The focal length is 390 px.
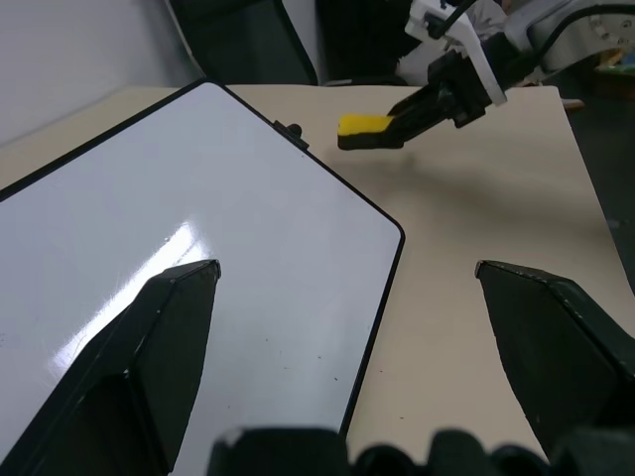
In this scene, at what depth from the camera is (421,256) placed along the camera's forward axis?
1.004ft

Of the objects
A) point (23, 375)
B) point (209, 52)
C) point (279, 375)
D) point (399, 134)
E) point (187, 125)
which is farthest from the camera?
point (209, 52)

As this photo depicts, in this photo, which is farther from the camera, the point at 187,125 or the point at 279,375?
the point at 187,125

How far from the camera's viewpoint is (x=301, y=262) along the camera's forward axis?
0.24 m

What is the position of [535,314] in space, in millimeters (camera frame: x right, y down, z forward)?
(44, 15, 78)

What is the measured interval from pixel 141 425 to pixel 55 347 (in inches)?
4.61

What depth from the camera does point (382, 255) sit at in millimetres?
290

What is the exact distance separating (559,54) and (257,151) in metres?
0.24

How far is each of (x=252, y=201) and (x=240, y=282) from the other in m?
0.06

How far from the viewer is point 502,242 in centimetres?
31.0

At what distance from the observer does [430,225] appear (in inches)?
13.14

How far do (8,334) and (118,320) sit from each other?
0.12 metres

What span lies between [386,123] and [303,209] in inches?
6.37

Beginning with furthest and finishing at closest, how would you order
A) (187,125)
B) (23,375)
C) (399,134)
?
(399,134)
(187,125)
(23,375)

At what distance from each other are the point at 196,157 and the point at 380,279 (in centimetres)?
14.7

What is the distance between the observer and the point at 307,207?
27.6 cm

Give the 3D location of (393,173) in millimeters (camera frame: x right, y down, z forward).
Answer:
(77, -69, 397)

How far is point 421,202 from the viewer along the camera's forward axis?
35.7 cm

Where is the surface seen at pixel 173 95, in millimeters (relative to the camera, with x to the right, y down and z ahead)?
(-97, -98, 260)

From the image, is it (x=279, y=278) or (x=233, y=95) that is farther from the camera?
(x=233, y=95)

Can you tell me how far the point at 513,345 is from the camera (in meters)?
0.09

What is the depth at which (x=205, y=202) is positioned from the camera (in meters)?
0.23

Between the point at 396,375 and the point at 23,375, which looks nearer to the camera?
the point at 23,375
